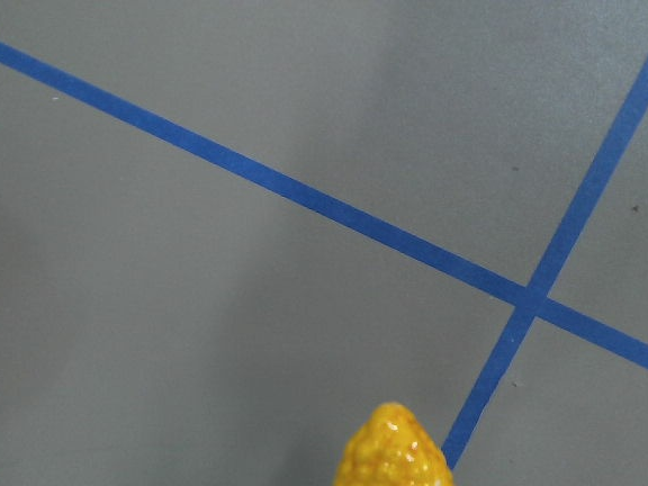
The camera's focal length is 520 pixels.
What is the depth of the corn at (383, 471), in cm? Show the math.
Actual size ≈ 3.3 cm
Endpoints: (338, 471), (449, 471)
Apparent size = 449 - 338 = 111 px
Depth = focal length * actual size / apparent size = 520 * 3.3 / 111 = 15.5 cm
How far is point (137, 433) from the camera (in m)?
0.279
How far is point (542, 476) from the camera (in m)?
0.248
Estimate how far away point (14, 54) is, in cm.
27.1
